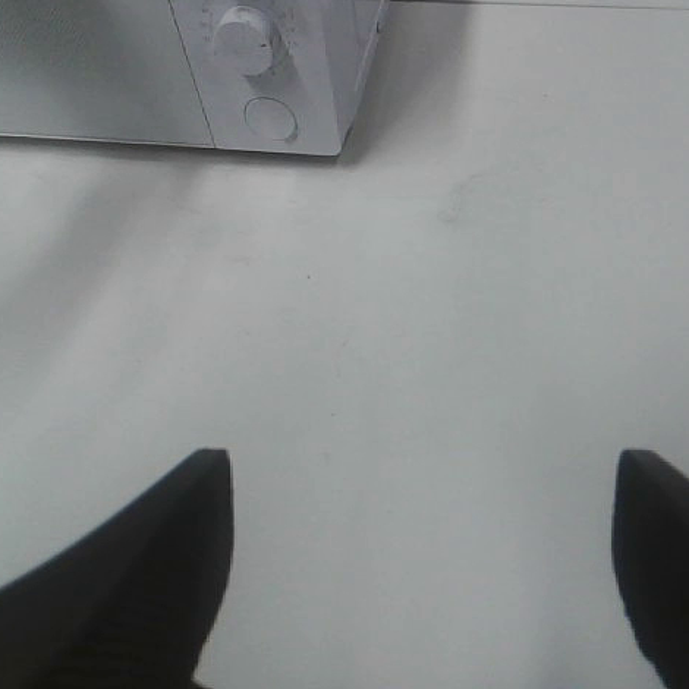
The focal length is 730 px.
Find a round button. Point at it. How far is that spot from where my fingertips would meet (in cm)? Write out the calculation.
Where the fingertips would meet: at (426, 499), depth ≈ 12.0 cm
Round button: at (270, 118), depth ≈ 50.0 cm
Forward = object depth - fingertip depth = 50.0 - 12.0 = 38.0 cm
Right of the fingertips ≈ -10.6 cm
Down from the fingertips ≈ -16.1 cm
Distance = √(forward² + right² + down²) = √(38.0² + (-10.6)² + (-16.1)²) = 42.6 cm
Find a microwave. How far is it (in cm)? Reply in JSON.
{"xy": [217, 66], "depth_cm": 47.3}
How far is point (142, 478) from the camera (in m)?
0.389
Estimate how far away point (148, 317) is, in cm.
45.5
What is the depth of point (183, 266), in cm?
48.1
